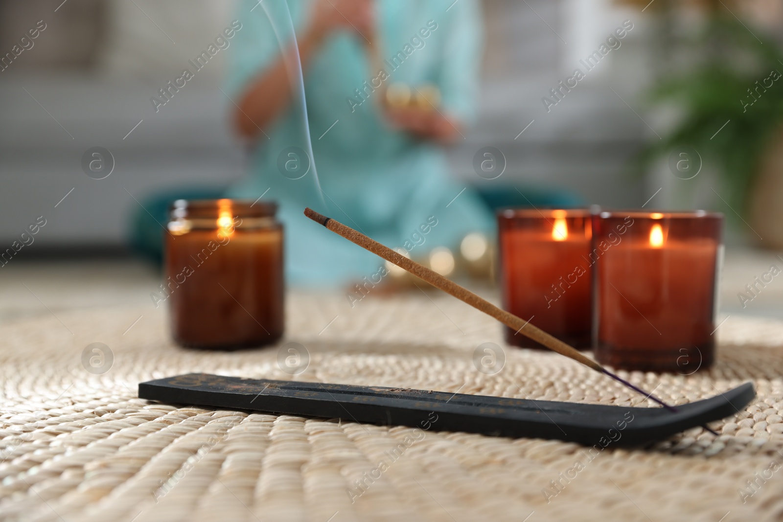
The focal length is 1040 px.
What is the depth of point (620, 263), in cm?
50.7
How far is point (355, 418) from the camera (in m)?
0.418
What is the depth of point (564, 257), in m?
0.569
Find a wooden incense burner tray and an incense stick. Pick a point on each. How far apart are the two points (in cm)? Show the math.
Wooden incense burner tray: at (449, 411), depth ≈ 40.5 cm
Incense stick: at (471, 299), depth ≈ 42.1 cm
Gap across the image ≈ 4.4 cm
Depth gap = 42.1 - 40.5 = 1.6 cm
Straight-line distance = √(gap across the image² + depth gap²) = √(4.4² + 1.6²) = 4.7 cm
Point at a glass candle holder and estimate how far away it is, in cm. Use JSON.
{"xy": [656, 289], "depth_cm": 49.9}
